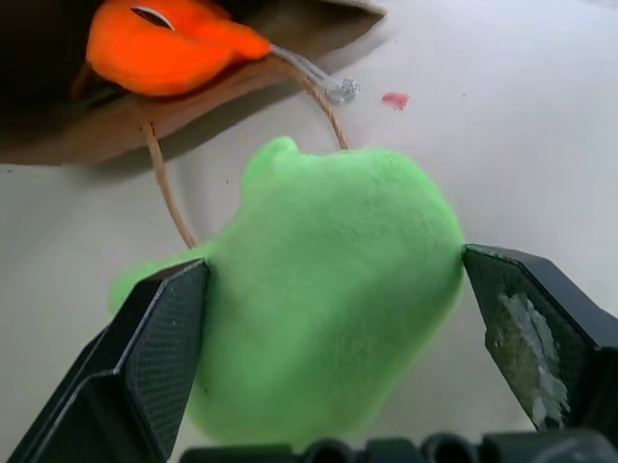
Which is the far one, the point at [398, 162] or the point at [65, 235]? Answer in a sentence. Comparing the point at [398, 162] with the point at [65, 235], the object at greater depth is the point at [65, 235].
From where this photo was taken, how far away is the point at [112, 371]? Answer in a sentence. The range from the camera to the point at [112, 371] is 5.8 cm.
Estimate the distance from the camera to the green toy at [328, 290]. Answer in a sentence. Looking through the camera, the green toy at [328, 290] is about 8.8 cm away.
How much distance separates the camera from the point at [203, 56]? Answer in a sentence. The depth of the point at [203, 56] is 18.7 cm.
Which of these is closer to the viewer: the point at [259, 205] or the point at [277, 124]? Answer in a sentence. Between the point at [259, 205] and the point at [277, 124], the one more in the foreground is the point at [259, 205].
